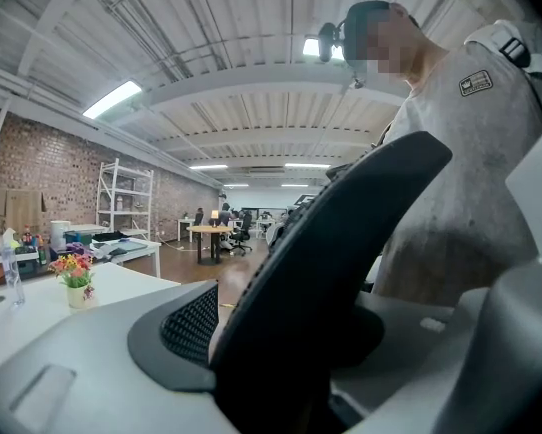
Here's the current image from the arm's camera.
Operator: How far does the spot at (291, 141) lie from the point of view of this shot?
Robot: About 309 cm from the camera.
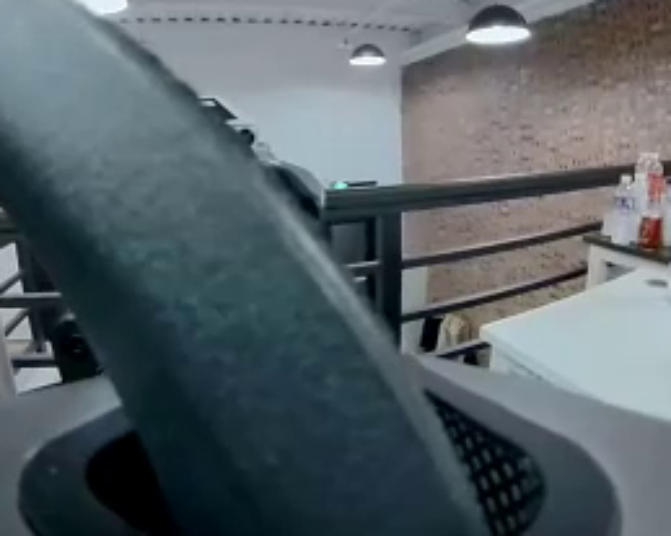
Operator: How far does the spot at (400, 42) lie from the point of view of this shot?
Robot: About 575 cm from the camera.
